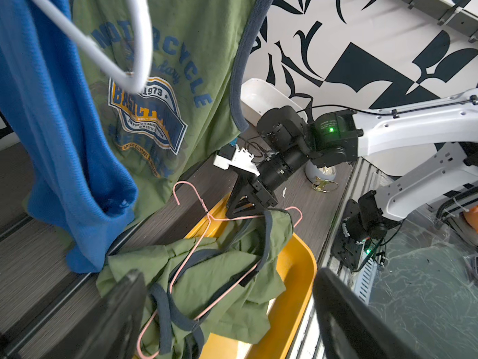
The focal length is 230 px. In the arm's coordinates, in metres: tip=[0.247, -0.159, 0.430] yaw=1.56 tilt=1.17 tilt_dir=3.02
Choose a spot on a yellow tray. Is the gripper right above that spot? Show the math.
Yellow tray: pixel (224, 352)
Where the gripper would land: (171, 334)
Offset right in the image ≈ 0.101 m
Offset up in the image ≈ -0.019 m
Image right, in the arm's axes = (cos(yaw), sin(yaw)) = (cos(1.56), sin(1.56)) = (0.011, 1.000)
Image up, in the arm's axes = (-sin(yaw), cos(yaw)) = (-1.000, 0.011)
Move = offset right * image right + offset up * image up = 0.101 * (0.011, 1.000) + (-0.019) * (-1.000, 0.011) = (0.020, 0.101) m
Goal = tip + move = (0.247, -0.159) + (0.020, 0.101) = (0.267, -0.058) m
Length of the move = sqrt(0.020^2 + 0.101^2) = 0.103 m
Lined up (within 0.02 m)? 0.103 >= 0.02, so no
